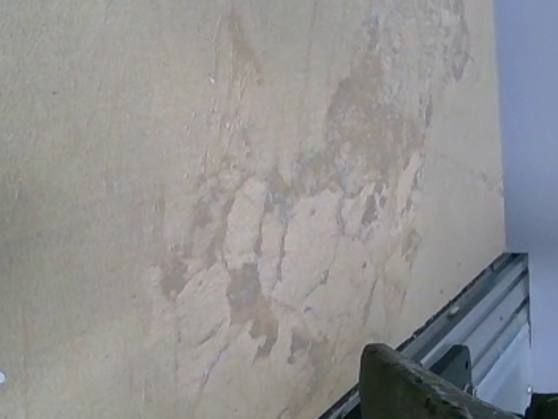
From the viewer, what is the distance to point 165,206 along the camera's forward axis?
0.758 ft

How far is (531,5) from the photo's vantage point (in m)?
0.584

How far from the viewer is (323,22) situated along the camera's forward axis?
332mm

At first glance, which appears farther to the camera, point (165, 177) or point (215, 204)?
point (215, 204)

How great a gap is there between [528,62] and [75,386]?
1.743ft

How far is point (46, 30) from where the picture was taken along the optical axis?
0.189 meters

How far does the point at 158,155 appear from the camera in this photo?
229 mm

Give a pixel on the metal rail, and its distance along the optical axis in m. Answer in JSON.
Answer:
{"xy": [486, 318], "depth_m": 0.550}

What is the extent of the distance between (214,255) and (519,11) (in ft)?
1.492

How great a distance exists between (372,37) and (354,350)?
0.184m

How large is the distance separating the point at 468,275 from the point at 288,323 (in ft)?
0.878

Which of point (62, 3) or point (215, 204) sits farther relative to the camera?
point (215, 204)

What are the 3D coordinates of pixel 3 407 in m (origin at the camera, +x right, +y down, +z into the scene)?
(-0.082, 0.059, 0.172)

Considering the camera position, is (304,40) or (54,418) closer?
(54,418)

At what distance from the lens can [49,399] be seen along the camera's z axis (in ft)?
0.609

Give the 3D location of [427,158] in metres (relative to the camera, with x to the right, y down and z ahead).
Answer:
(0.103, -0.035, 0.449)

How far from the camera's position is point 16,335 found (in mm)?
177

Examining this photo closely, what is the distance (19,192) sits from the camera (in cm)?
17.9
